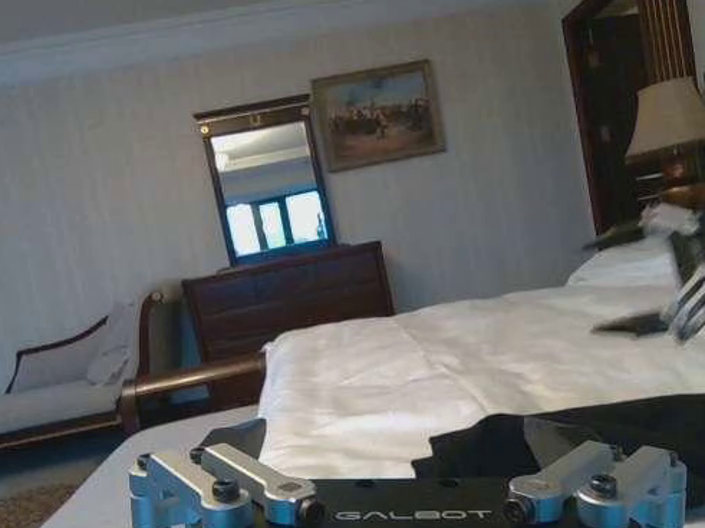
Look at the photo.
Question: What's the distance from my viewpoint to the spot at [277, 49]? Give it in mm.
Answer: Approximately 3722mm.

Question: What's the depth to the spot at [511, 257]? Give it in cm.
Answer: Approximately 386.0cm.

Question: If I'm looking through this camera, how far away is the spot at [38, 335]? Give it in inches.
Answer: Approximately 141.7in.

